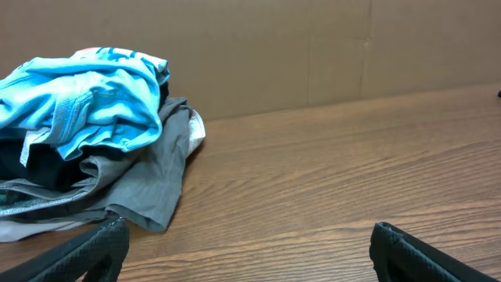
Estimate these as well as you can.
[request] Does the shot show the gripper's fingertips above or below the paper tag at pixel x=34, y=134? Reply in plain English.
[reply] The gripper's fingertips appear below the paper tag at pixel x=34, y=134 in the shot.
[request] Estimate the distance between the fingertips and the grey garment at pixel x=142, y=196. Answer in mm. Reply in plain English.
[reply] From the fingertips, the distance to the grey garment at pixel x=142, y=196 comes to 250 mm.
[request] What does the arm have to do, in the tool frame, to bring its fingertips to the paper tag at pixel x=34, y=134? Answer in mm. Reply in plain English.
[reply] In the gripper's own frame, the offset from the fingertips to the paper tag at pixel x=34, y=134 is 232 mm to the left, 39 mm down and 173 mm forward.
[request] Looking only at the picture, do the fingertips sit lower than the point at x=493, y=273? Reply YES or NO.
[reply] NO.
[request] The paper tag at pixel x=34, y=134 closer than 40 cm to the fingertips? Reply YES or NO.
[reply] YES
